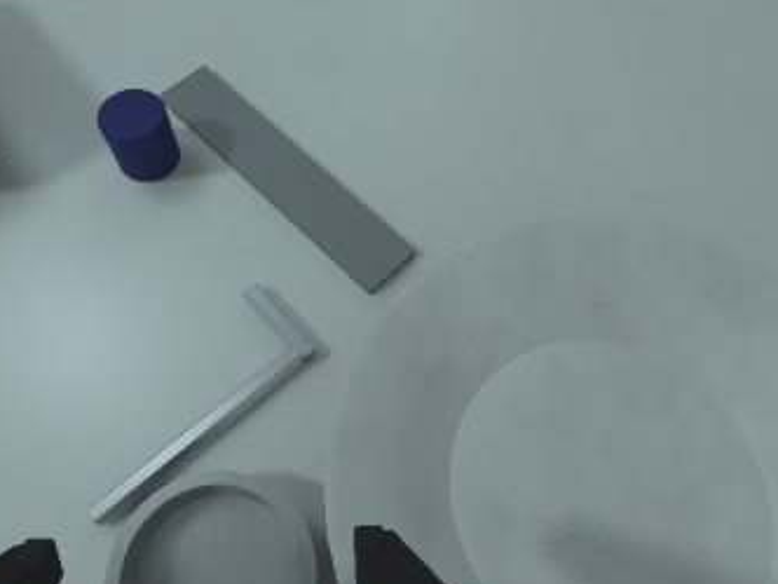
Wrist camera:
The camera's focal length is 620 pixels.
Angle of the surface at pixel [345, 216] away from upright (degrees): 90
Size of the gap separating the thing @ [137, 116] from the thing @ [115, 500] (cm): 6
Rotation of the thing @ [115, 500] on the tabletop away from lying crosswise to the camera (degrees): 43
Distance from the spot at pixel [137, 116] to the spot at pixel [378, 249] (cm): 9
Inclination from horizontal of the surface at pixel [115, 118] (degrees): 1
